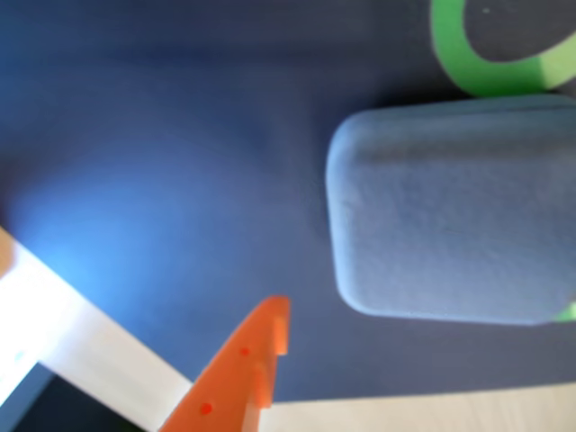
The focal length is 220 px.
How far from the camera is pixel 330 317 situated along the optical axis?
0.484 feet

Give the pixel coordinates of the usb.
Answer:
(454, 211)
